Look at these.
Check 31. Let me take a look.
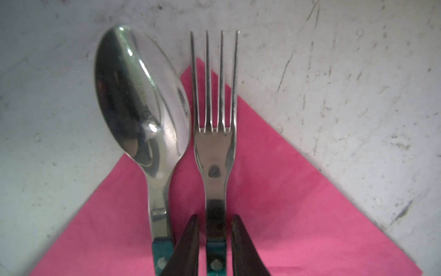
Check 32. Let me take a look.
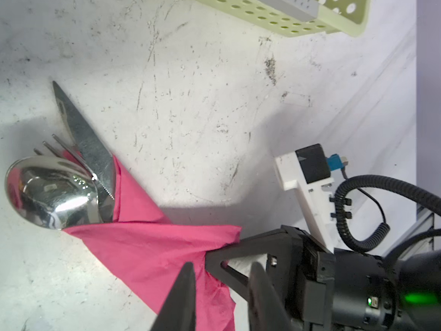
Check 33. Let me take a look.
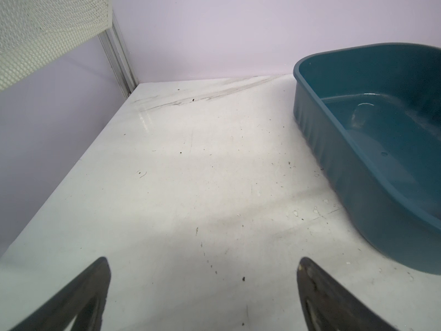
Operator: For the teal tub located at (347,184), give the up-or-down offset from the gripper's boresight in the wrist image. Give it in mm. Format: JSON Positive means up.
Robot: {"up_mm": 3}
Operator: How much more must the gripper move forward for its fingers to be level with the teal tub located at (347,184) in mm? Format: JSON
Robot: {"value_mm": 70}
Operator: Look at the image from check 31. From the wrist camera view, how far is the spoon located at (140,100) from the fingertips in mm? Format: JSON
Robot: {"value_mm": 77}
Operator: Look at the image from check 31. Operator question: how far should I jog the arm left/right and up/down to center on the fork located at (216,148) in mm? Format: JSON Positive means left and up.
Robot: {"left_mm": -1, "up_mm": 44}
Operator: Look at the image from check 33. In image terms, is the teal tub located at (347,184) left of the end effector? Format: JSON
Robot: {"value": false}
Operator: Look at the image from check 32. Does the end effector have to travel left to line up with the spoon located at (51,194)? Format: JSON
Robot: {"value": true}
